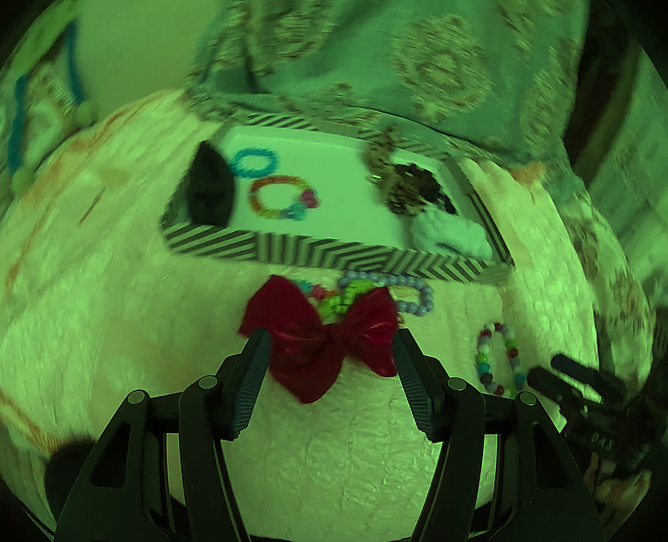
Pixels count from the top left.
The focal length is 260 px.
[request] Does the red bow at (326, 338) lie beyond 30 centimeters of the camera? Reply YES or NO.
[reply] NO
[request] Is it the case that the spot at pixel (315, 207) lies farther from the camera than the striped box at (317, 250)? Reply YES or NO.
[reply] YES
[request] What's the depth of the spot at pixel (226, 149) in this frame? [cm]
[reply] 28.3 centimeters
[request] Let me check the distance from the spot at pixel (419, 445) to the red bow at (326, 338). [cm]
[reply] 10.4 centimeters
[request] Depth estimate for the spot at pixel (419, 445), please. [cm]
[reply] 14.3 centimeters
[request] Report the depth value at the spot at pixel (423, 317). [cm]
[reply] 20.5 centimeters
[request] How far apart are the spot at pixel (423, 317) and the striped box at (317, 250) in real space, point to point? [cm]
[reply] 10.3 centimeters
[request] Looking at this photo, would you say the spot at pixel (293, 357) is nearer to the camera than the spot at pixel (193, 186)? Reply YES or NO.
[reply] YES
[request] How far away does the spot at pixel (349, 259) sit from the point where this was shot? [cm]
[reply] 19.8 centimeters
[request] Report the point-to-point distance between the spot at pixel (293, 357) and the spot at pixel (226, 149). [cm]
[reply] 27.4 centimeters
